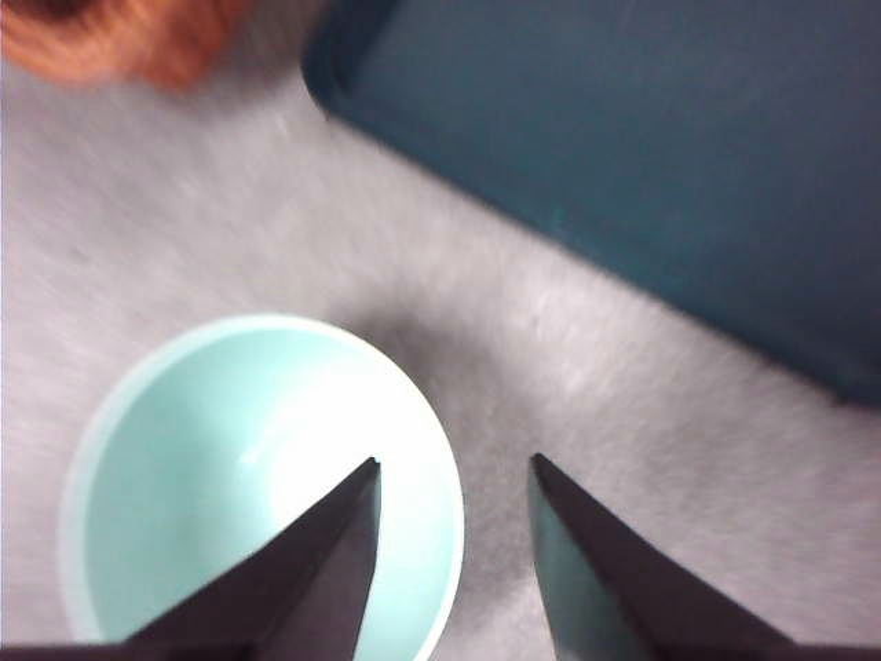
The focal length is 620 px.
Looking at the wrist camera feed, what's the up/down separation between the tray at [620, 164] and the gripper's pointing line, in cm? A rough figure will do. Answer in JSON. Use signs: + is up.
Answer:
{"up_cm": 5}
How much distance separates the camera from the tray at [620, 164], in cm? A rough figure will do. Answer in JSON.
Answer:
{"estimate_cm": 23}
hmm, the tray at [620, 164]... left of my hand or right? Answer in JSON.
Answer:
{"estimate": "right"}
